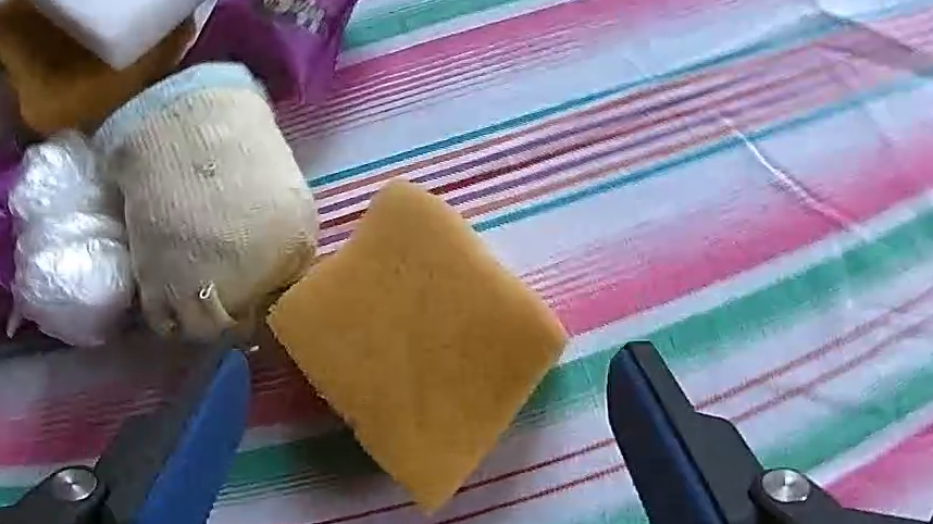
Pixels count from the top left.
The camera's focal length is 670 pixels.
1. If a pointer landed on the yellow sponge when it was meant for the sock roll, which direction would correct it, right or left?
Left
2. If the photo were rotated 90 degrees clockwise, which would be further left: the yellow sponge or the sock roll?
The yellow sponge
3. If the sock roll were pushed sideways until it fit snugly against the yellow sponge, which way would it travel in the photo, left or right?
Right
